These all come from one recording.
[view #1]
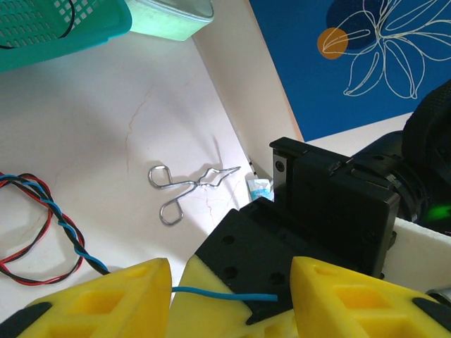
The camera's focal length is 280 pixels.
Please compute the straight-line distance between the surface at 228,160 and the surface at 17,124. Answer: 407 mm
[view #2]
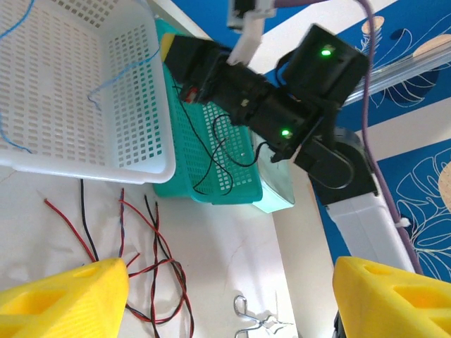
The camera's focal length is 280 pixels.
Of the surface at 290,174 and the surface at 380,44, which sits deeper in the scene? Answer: the surface at 290,174
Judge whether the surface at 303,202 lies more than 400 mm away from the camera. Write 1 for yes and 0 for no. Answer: 1
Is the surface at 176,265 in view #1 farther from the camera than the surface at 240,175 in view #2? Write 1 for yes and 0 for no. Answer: 0
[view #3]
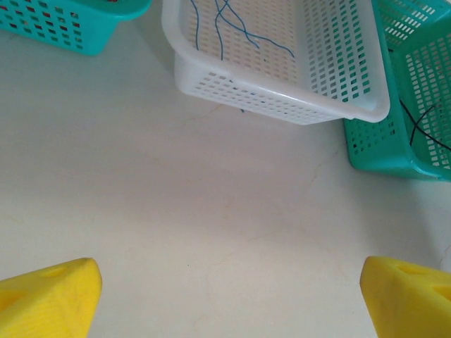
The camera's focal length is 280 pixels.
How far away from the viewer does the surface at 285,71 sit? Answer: 401 mm
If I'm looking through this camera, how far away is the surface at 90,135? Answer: 265 mm
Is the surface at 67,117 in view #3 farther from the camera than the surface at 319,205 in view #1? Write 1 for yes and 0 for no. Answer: 1
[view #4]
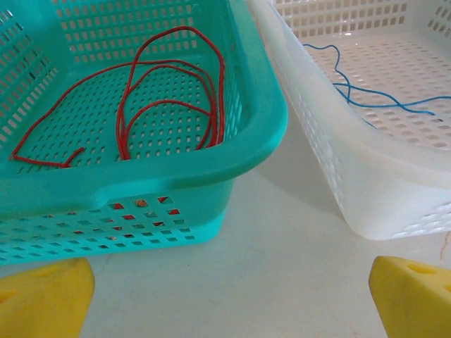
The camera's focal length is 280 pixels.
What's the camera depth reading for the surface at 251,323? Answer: 146 mm
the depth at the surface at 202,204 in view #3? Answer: 295 mm
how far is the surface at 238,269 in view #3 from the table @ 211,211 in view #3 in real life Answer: 67 mm
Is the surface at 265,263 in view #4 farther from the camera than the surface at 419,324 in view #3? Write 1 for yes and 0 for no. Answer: 1
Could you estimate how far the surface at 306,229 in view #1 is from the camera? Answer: 126 mm
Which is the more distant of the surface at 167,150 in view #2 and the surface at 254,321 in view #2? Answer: the surface at 254,321 in view #2
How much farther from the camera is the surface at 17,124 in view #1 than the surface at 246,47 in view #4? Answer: 199 mm
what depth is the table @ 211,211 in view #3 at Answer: 297 mm
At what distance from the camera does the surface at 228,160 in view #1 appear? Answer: 645 mm
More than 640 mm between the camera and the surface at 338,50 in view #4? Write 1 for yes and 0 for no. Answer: 0
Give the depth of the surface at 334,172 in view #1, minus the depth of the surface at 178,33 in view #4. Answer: -243 mm
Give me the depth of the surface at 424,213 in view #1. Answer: 169 mm
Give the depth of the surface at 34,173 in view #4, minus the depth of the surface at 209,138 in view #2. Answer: -600 mm
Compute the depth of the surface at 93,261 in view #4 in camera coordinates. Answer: 180 mm
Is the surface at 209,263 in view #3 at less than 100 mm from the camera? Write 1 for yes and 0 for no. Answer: 0
